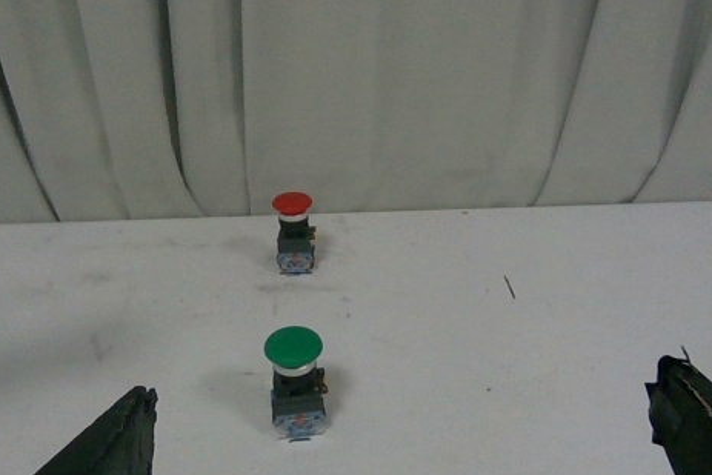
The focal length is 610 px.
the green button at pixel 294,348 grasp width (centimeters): 3.6
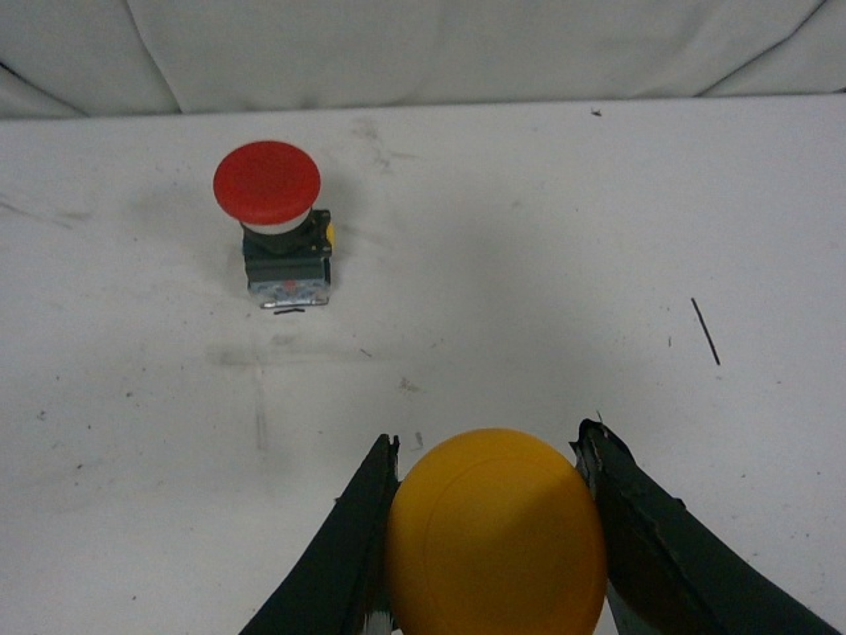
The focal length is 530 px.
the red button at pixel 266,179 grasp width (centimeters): 3.7
